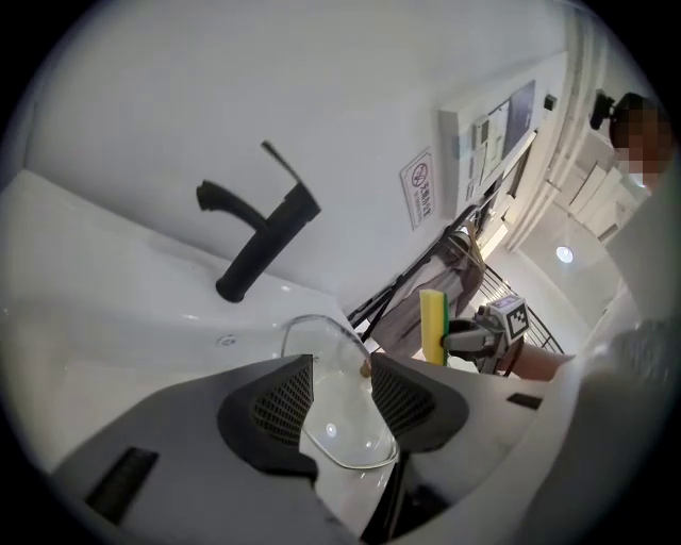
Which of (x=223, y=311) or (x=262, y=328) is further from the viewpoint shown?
(x=262, y=328)

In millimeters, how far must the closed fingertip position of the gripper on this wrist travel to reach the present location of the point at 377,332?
829

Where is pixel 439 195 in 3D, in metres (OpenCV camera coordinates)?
(0.347, -0.277, 0.482)

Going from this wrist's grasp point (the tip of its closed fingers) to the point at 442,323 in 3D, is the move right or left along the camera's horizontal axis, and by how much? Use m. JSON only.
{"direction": "right", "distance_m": 0.179}

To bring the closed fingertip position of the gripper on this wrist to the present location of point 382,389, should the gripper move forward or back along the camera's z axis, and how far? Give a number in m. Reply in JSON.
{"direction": "back", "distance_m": 0.028}

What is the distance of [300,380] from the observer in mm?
80

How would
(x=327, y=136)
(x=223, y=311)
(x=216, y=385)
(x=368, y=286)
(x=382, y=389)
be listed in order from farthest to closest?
(x=368, y=286) → (x=327, y=136) → (x=223, y=311) → (x=382, y=389) → (x=216, y=385)

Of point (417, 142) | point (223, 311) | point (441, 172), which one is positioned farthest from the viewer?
point (441, 172)

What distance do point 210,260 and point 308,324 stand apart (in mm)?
221

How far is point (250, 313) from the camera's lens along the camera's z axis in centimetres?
22.4

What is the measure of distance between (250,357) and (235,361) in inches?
1.03

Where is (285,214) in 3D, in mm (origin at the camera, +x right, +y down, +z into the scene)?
(-66, -69, 175)

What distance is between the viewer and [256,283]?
27.5 cm

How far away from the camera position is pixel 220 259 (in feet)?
0.760

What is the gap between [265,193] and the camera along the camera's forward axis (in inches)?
8.95

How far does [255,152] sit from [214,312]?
0.227 metres

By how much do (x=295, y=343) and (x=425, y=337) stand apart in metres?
0.254

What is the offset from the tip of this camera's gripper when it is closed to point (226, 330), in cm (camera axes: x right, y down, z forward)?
(-16.1, 2.2, 6.8)

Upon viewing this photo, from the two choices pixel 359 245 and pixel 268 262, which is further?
pixel 359 245

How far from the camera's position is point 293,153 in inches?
8.19

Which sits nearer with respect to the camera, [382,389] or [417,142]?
[382,389]

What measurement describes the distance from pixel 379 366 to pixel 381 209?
15.25 inches

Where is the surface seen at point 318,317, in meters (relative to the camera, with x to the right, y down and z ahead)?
(-0.056, 0.106, 0.374)

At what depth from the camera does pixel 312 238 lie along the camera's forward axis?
34.4cm

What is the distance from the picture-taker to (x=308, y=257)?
37.0 cm

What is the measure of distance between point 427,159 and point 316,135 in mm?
316

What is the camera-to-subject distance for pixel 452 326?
0.307 meters
